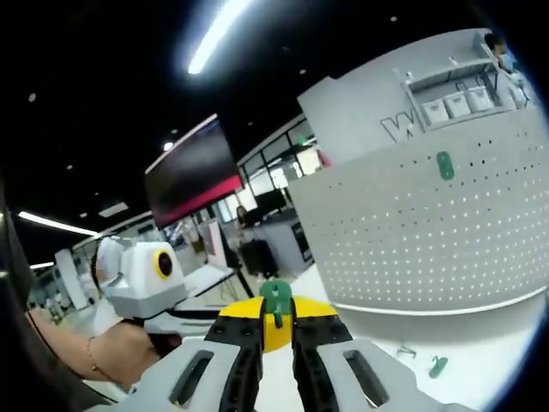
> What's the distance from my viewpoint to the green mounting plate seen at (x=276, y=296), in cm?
10.8 cm
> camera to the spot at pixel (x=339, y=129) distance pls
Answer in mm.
2540 mm
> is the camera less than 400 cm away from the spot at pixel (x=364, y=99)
Yes
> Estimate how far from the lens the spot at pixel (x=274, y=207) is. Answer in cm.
315.1 cm
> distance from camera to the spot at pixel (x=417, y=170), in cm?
22.3 cm
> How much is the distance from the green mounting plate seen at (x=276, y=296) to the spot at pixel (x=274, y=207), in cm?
304.7 cm
